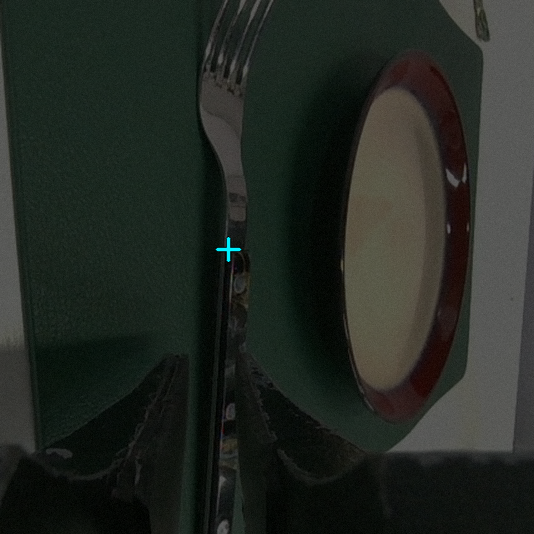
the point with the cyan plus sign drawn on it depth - 7 inches
